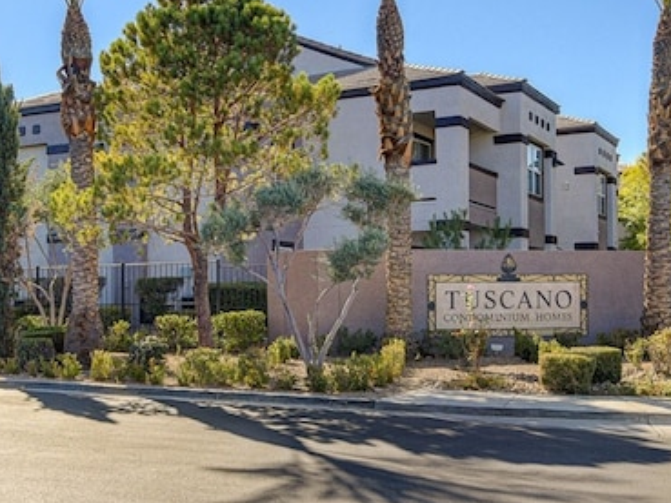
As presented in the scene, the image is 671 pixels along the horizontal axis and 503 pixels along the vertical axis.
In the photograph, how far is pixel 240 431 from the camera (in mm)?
11746

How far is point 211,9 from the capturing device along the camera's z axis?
18293 mm

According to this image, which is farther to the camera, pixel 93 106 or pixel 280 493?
pixel 93 106

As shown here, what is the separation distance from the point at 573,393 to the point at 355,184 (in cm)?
515

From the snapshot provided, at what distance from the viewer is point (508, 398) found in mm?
14513

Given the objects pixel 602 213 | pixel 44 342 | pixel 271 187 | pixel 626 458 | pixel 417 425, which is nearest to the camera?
pixel 626 458

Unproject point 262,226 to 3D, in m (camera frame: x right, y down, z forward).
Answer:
(-1.29, -0.45, 15.55)

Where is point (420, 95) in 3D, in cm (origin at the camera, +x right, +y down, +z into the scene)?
(274, -503, 2825)

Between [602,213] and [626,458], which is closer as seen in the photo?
[626,458]

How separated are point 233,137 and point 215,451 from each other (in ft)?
35.1

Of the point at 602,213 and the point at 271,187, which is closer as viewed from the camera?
the point at 271,187

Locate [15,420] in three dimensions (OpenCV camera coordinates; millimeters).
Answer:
(-4613, 2436, 12572)

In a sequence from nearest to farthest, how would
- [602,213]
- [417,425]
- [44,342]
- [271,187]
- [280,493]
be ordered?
[280,493]
[417,425]
[271,187]
[44,342]
[602,213]

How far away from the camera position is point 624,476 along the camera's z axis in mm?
9182

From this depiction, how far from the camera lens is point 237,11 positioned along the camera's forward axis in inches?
729

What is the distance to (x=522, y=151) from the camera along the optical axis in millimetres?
31514

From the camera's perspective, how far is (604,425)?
41.4 ft

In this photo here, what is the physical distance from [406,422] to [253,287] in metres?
12.1

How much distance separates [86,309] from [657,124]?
1330 centimetres

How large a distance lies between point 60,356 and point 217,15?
810cm

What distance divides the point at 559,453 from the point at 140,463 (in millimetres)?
4759

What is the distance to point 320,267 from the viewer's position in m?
18.4

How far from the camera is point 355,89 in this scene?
2824 cm
